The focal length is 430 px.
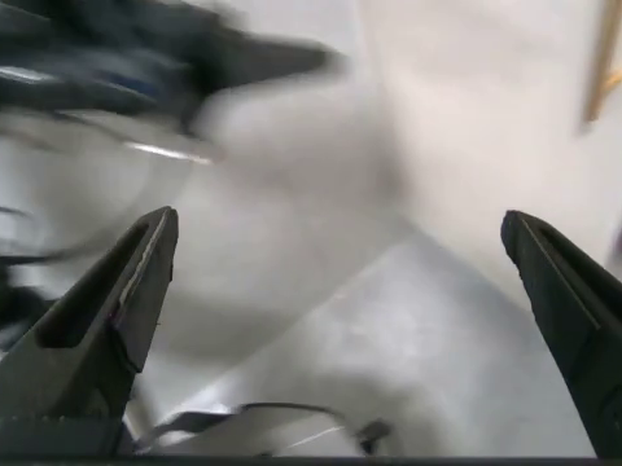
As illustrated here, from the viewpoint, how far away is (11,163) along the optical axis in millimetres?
535

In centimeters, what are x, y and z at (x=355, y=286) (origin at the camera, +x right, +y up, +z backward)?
(10.4, -12.5, -99.6)

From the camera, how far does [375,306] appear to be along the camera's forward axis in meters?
0.949

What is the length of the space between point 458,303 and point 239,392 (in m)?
0.511

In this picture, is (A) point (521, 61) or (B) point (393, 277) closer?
(A) point (521, 61)

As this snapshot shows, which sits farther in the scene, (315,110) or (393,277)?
(393,277)

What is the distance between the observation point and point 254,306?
0.894 meters

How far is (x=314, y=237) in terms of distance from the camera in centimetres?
86.8

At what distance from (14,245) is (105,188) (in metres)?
0.142

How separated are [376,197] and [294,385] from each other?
0.432m

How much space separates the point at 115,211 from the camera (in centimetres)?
63.3

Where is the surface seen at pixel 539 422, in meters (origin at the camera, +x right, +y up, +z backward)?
(0.385, -0.320, -0.715)

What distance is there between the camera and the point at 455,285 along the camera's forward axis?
2.995ft

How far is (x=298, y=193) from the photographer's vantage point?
78.6 cm

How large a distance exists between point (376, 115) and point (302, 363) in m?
0.537

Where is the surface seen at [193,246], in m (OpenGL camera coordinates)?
(-0.201, -0.023, -0.735)

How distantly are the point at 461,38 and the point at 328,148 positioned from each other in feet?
1.045

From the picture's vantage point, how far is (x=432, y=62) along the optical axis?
0.554 meters

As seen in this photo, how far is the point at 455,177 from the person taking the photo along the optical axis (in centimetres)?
67.3

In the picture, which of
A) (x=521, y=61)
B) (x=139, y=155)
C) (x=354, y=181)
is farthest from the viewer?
(x=354, y=181)

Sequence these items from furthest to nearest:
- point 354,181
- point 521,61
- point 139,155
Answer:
1. point 354,181
2. point 139,155
3. point 521,61

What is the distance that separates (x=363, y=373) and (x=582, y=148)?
1.956 ft

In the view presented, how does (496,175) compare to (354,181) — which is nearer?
(496,175)
